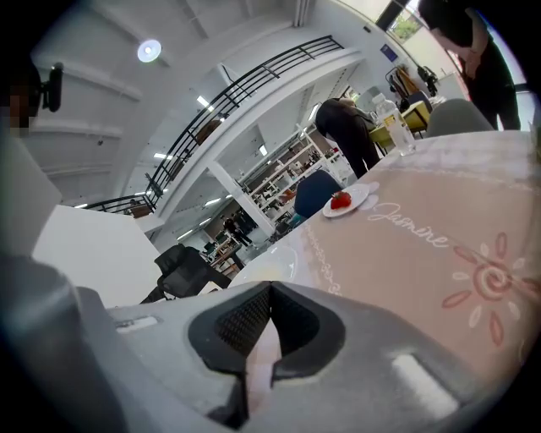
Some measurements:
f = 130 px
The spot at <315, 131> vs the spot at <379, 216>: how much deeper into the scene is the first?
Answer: approximately 3.75 metres
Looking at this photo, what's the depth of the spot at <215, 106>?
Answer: approximately 2.44 metres
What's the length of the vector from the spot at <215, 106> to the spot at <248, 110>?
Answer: approximately 0.99 metres
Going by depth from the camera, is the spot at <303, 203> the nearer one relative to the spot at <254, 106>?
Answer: yep
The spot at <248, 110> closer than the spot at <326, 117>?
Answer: nope
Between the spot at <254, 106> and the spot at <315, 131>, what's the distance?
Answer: approximately 2.68 metres
